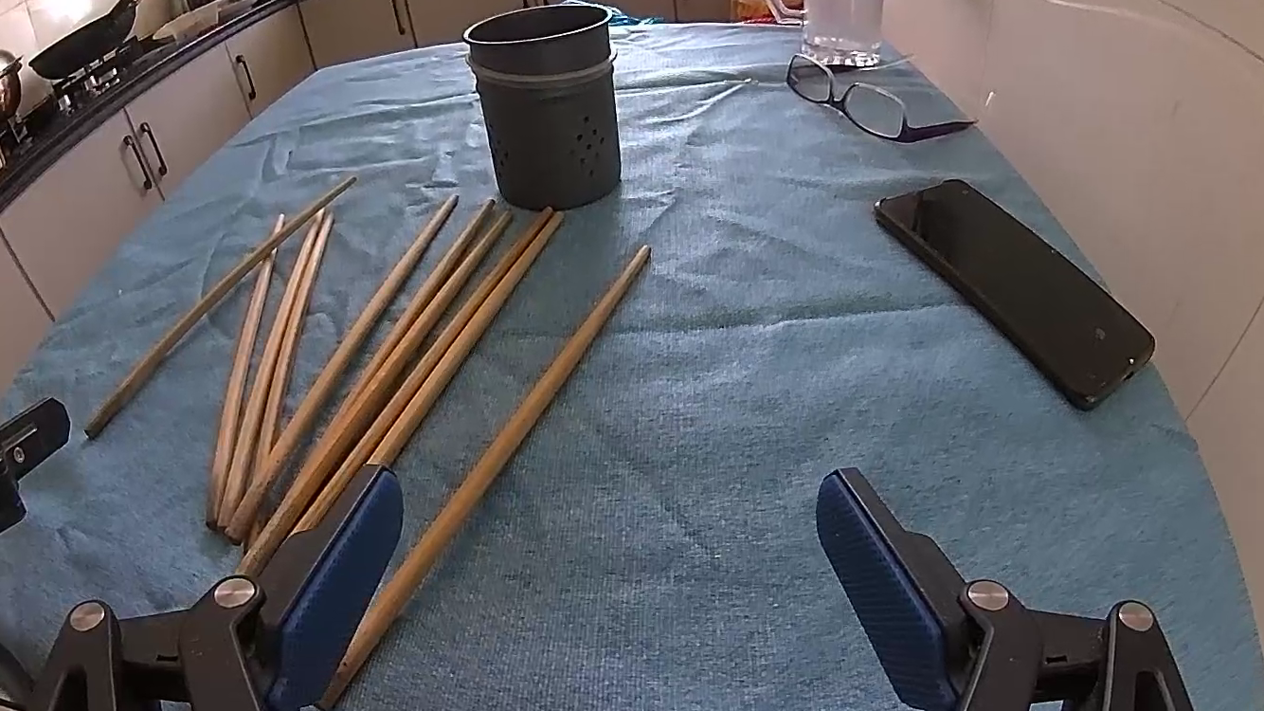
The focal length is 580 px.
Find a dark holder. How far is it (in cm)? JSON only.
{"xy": [547, 108], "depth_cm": 27.9}
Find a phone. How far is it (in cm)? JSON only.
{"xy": [1014, 288], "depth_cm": 22.8}
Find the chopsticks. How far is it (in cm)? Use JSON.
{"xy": [340, 358], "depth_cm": 23.6}
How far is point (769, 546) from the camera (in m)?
0.166
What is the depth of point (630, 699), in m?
0.134
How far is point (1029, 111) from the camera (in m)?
0.456
